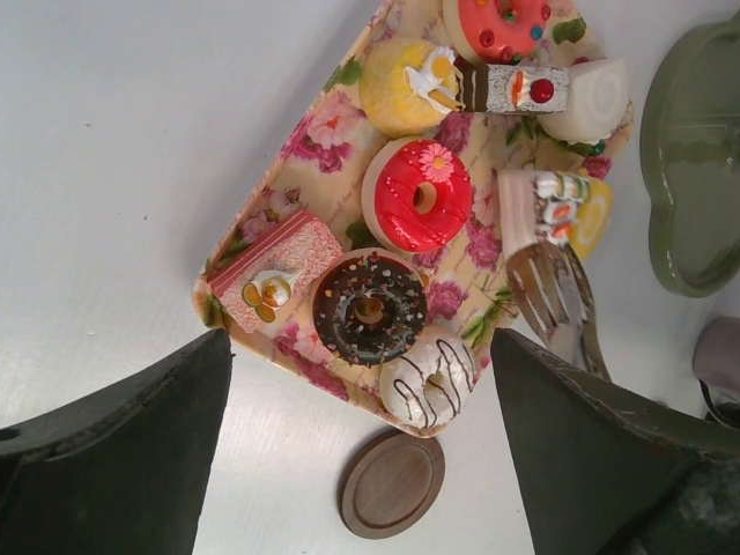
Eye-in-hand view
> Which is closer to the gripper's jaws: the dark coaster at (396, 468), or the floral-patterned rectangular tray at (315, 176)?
the floral-patterned rectangular tray
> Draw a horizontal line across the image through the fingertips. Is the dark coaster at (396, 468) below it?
yes
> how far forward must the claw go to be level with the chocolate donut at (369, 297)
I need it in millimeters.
88 millimetres
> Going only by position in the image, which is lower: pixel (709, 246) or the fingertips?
the fingertips
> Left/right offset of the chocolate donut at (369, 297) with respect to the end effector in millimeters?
3 millimetres to the right
